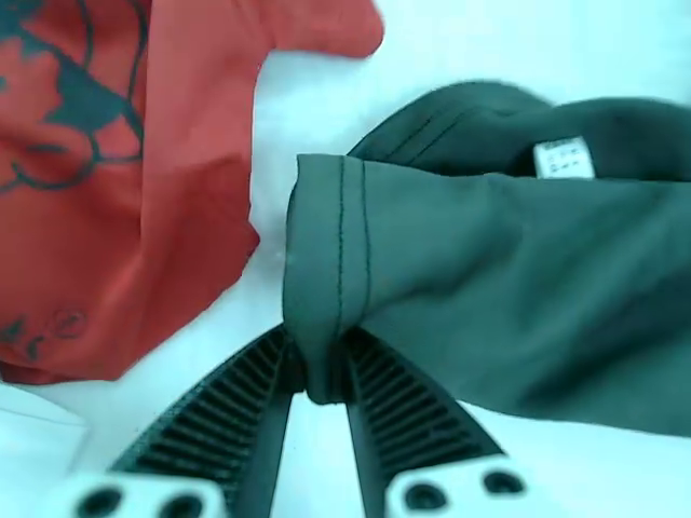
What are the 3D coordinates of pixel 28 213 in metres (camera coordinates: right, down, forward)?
(-0.103, -0.015, 0.158)

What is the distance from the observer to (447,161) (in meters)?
0.159

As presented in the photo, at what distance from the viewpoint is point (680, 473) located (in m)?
0.184

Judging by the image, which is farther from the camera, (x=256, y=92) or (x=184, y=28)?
(x=256, y=92)

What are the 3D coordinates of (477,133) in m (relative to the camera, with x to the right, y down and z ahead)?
(0.042, -0.040, 0.156)

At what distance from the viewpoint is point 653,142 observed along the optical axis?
0.491 ft

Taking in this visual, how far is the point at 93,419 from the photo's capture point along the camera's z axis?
0.214m

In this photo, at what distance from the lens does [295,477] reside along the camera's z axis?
20.6 cm

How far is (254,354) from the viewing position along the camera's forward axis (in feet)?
0.372

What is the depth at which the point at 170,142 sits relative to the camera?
15.1 cm

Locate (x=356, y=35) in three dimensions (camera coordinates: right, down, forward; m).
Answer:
(0.003, -0.074, 0.162)

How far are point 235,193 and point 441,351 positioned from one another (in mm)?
86

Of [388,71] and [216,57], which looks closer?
[216,57]

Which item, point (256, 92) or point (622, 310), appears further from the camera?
point (256, 92)

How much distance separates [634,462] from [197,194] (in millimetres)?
188

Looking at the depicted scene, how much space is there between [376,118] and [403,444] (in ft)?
0.413

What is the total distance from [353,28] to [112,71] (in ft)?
0.284

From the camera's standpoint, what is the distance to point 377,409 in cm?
9.5

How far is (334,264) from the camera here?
0.418 feet

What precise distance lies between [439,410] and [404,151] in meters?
0.094

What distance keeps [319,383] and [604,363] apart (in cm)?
9.5
